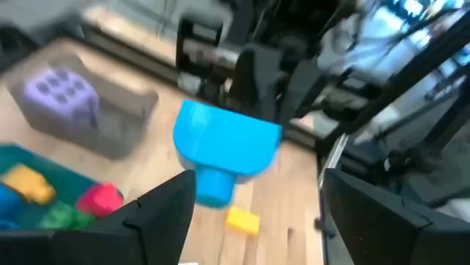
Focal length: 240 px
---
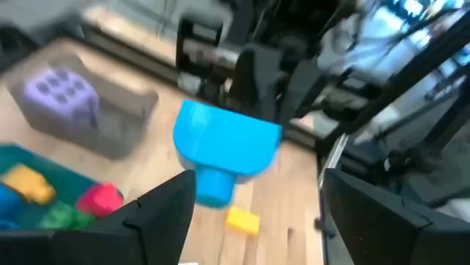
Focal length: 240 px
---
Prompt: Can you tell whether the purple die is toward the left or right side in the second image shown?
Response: left

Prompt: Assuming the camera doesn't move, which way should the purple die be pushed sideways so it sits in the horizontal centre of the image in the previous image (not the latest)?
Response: right

